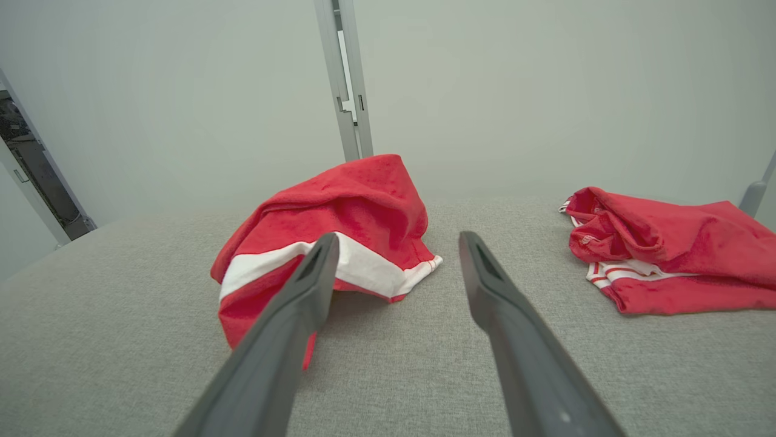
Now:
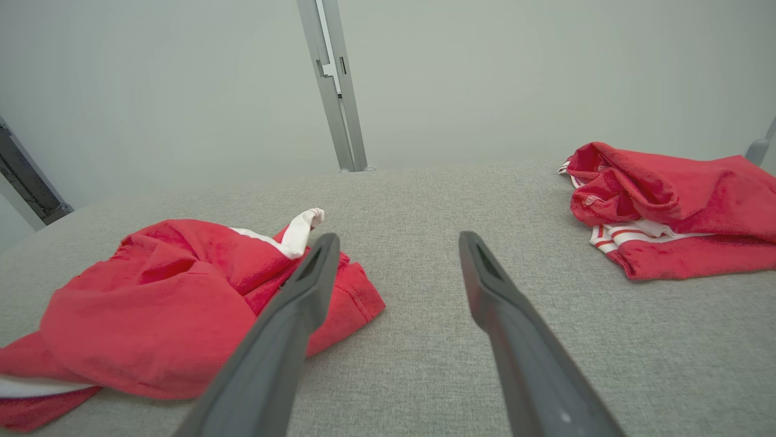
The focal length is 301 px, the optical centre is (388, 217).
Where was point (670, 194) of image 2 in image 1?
[656, 238]
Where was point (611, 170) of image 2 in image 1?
[605, 213]
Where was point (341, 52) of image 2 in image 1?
[360, 90]
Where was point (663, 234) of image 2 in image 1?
[653, 273]
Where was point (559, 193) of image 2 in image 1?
[560, 231]
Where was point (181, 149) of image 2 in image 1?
[203, 171]
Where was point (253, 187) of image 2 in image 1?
hidden
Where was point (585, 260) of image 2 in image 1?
[582, 294]
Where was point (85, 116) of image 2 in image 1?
[115, 137]
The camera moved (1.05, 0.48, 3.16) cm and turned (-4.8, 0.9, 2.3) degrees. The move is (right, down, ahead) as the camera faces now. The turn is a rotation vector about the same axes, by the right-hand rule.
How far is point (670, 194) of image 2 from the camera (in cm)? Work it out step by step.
Match in image 1: (656, 238)
Lens distortion: too large to triangulate
Depth ≈ 21.0 cm
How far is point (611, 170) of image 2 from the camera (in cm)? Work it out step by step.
Match in image 1: (605, 213)
Lens distortion: small
With the camera's turn undone = (605, 213) rotated by (4.8, -0.9, -2.3) degrees = (598, 179)
Parallax in x = 598 - 611 = -13 px
Pixels from centre = 598 - 388 = 210 px
Depth = (focal length · move right - pixels from centre · move ahead) / parallax = (301 · 1.05 - 210 · 3.16) / (-13) = (316.05 - 663.6) / (-13) = -347.55 / (-13) = 26.7 cm
